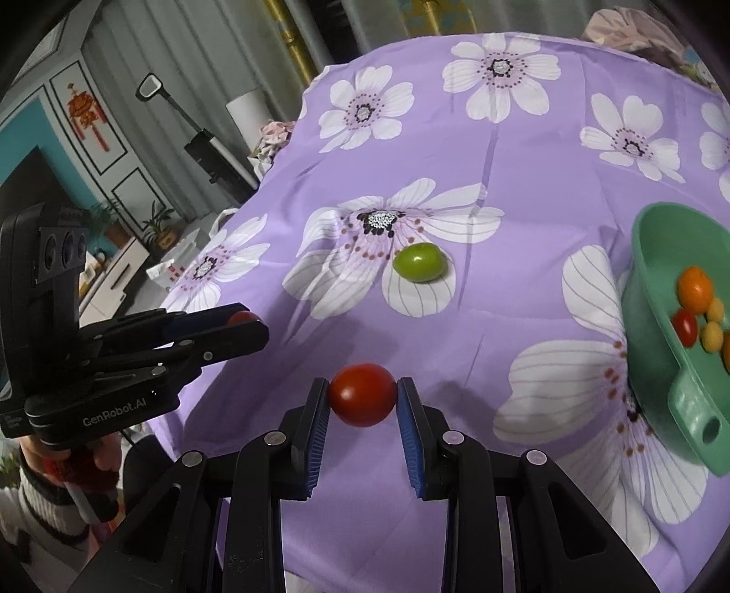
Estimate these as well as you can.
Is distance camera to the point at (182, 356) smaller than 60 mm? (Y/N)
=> N
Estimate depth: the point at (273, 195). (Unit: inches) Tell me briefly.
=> The range from the camera to the point at (273, 195) is 19.1 in.
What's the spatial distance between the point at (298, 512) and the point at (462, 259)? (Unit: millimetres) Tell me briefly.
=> The point at (298, 512) and the point at (462, 259) sit about 237 mm from each other.
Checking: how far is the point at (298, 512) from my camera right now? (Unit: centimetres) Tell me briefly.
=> From the lens, the point at (298, 512) is about 14.6 cm away.
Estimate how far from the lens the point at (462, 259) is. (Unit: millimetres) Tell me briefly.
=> The z-distance from the camera to the point at (462, 259) is 236 mm.
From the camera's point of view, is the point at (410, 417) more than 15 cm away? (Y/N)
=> N
